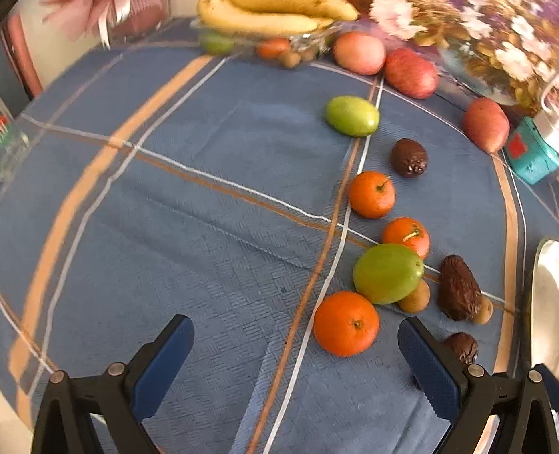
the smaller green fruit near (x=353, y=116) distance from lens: 19.5 cm
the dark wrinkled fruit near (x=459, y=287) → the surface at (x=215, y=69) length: 33.5 cm
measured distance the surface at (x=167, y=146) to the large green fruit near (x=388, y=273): 19.9 cm
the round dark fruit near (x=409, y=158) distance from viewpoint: 18.4 cm
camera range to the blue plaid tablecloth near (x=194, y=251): 15.7 cm
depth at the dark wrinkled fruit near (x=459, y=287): 13.7 cm
